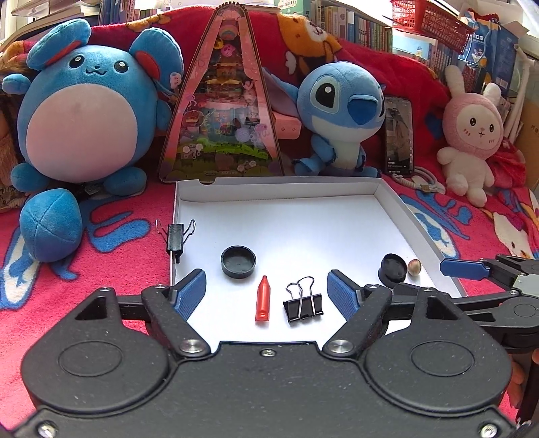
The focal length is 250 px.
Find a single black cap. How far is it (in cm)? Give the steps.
Position in the image: (238, 261)
Opposite edges: (221, 262), (256, 262)
Apparent size = 256 - 221 = 35 px
Physical size ~ 3.4 cm
Distance = focal length * physical size / apparent size = 250 * 3.4 / 35 = 24.3 cm
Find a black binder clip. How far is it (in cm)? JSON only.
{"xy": [303, 303], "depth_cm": 21.0}
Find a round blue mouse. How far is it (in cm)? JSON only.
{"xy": [84, 111], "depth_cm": 20.1}
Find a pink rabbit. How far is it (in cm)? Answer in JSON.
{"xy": [472, 135], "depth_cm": 39.3}
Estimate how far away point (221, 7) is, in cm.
19.9
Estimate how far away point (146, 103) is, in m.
0.261
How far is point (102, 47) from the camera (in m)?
0.211
